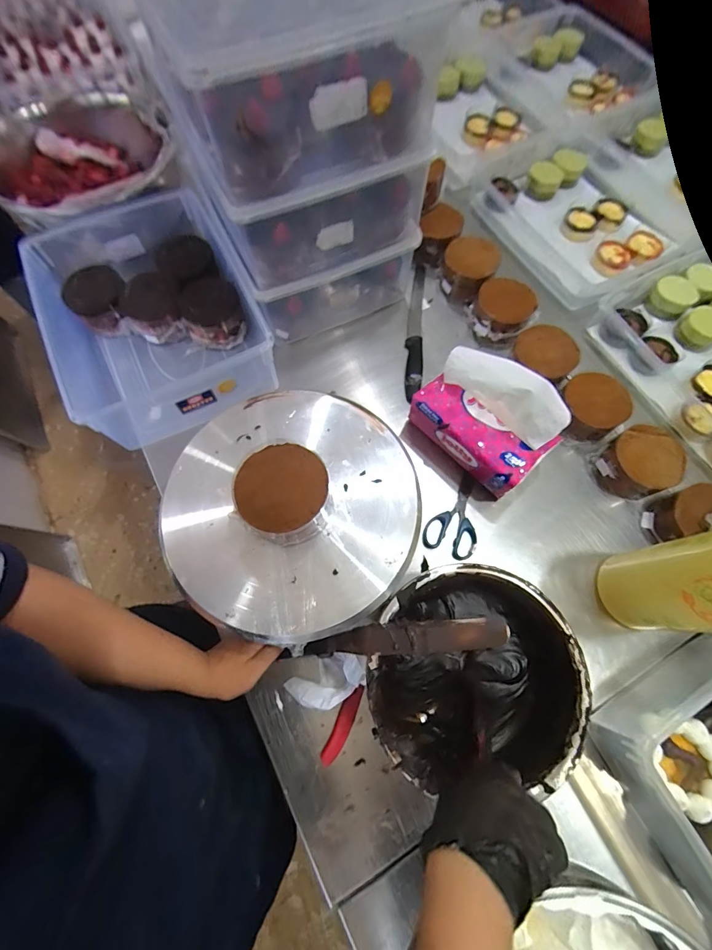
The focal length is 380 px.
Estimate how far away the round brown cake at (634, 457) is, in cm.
57.7
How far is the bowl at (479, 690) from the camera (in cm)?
46.3
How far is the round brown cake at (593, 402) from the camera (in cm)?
60.2
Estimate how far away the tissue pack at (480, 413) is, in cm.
54.0
